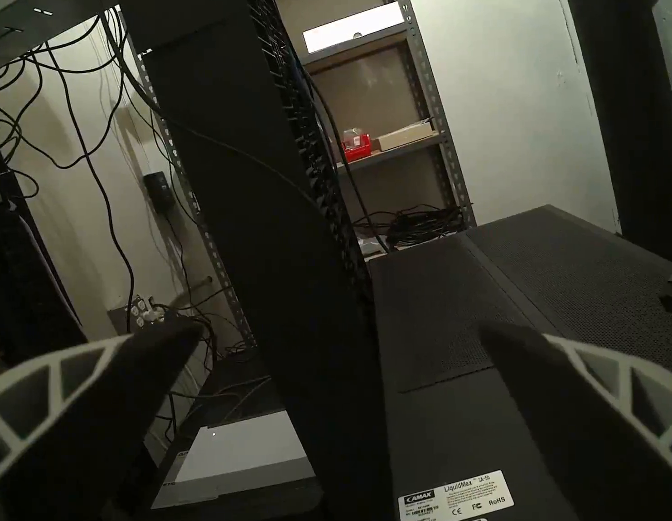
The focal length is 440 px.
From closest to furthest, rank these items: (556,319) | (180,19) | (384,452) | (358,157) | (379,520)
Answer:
(556,319) < (180,19) < (384,452) < (379,520) < (358,157)

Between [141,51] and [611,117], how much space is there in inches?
63.91

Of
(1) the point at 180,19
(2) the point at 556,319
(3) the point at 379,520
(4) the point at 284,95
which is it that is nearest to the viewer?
(2) the point at 556,319

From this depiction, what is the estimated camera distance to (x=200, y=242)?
1.91 metres

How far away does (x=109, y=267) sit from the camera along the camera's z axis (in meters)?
1.36

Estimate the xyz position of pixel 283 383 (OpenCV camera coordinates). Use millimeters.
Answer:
(-69, 165, 596)

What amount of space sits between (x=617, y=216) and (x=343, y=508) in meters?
1.73

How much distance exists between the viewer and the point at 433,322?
1.640 ft

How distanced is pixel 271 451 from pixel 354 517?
0.29 metres

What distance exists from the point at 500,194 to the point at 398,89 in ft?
1.98

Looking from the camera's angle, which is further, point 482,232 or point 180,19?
point 482,232

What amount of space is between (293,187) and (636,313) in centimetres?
37.3

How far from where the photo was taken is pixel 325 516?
30.38 inches

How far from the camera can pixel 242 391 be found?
1.22 meters

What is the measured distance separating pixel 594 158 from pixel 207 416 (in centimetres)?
172.3

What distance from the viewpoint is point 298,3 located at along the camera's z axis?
5.183ft

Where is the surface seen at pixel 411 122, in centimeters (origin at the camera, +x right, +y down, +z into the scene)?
(30.4, -54.7, 171.0)

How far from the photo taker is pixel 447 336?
46.2cm

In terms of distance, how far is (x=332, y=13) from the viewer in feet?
5.21

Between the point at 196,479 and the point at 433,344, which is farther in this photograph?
the point at 196,479

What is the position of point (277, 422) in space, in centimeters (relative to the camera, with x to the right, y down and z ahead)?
(-13.2, 36.8, 100.8)

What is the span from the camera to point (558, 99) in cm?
165.6

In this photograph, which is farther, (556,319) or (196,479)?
(196,479)
